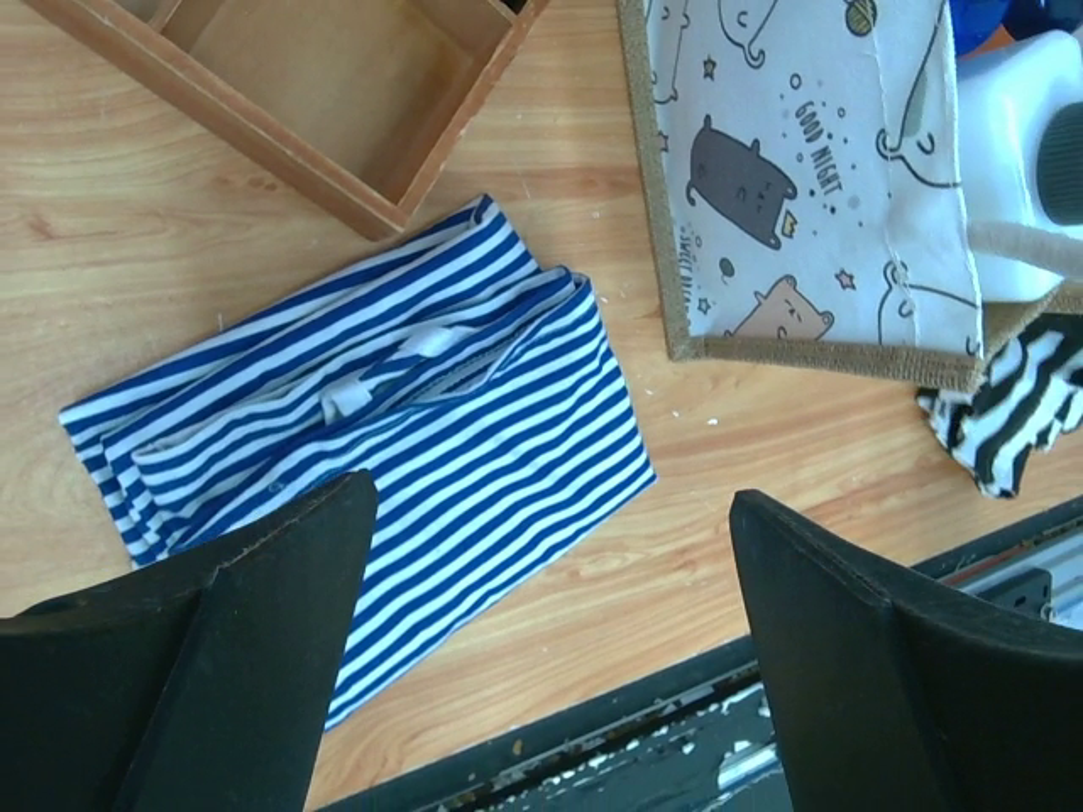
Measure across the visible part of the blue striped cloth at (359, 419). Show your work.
True size ≈ 15.6 cm
Edge pixels: (296, 294), (462, 625)
Apparent size = sqrt((462 - 296)^2 + (625 - 294)^2) = 370 px
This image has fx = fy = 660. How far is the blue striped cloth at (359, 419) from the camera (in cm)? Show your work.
Distance = focal length * true size / apparent size = 660 * 15.6 / 370 = 27.8 cm
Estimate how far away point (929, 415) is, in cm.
45.0
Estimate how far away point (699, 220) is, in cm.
30.7
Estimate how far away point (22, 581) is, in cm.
23.3
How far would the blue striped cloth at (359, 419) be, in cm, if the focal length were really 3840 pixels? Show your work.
Distance = focal length * true size / apparent size = 3840 * 15.6 / 370 = 161.9 cm
